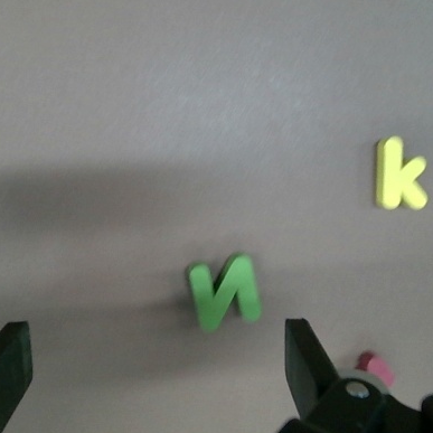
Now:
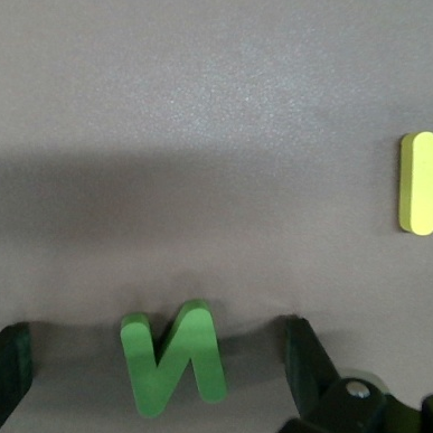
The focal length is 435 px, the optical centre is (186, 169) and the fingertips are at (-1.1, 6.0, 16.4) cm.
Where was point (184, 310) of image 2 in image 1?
[232, 259]
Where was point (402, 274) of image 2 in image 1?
[377, 236]
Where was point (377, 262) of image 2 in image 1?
[360, 228]
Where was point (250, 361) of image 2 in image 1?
[276, 294]
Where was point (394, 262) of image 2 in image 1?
[371, 228]
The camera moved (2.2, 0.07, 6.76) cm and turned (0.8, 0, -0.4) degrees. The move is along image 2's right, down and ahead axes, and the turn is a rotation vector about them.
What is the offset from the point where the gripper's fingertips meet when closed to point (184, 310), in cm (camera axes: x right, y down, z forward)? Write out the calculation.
Match in image 1: (232, 259)
Lens distortion: small
With the camera's turn undone = (232, 259) rotated by (-0.8, 0, 0.4) degrees = (231, 266)
Disparity in x = 231 - 184 = 47 px
Pixels from centre = 231 - 186 = 45 px
Depth = (focal length * move right - pixels from centre * move ahead) / disparity = (435 * 2.2 - 45 * 6.76) / 47 = (957 - 304.2) / 47 = 652.8 / 47 = 13.9 cm
Right of the camera = (x - centre x) * depth / focal length = (184 - 186) * 13.9 / 435 = -0.1 cm
Down from the camera = (y - centre y) * depth / focal length = (310 - 169) * 13.9 / 435 = 4.5 cm
From the fingertips = (right, down, depth) - fingertips = (-0.1, 4.5, 13.9) - (-1.1, 6.0, 16.4) = (1.0, -1.5, -2.5) cm
Between the fingers? maybe
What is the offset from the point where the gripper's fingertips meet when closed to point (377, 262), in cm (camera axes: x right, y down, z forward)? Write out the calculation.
Match in image 1: (360, 228)
Lens distortion: small
With the camera's turn undone = (360, 228) rotated by (-0.8, 0, 0.4) degrees = (360, 235)
Disparity in y = 235 - 262 = -27 px
Pixels from centre = 235 - 169 = 66 px
Depth = (focal length * move down - pixels from centre * move ahead) / disparity = (435 * 0.07 - 66 * 6.76) / (-27) = (30.45 - 446.16) / (-27) = -415.71 / (-27) = 15.4 cm
Right of the camera = (x - centre x) * depth / focal length = (377 - 186) * 15.4 / 435 = 6.8 cm
Down from the camera = (y - centre y) * depth / focal length = (262 - 169) * 15.4 / 435 = 3.3 cm
From the fingertips = (right, down, depth) - fingertips = (6.8, 3.3, 15.4) - (-1.1, 6.0, 16.4) = (7.9, -2.7, -1.0) cm
Between the fingers? no
